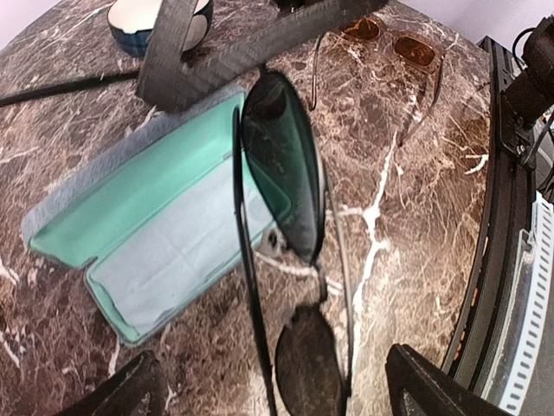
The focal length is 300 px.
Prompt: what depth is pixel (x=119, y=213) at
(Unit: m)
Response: Its depth is about 0.182 m.

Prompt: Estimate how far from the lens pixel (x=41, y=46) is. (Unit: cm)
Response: It's roughly 29.6 cm from the lens.

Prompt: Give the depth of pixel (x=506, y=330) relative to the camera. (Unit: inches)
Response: That's 7.9 in.

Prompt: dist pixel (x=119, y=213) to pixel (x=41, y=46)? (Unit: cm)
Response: Best guess: 35.1 cm.

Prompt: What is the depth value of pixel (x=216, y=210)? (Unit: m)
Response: Close to 0.222 m.

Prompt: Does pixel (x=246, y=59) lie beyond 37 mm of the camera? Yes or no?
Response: Yes

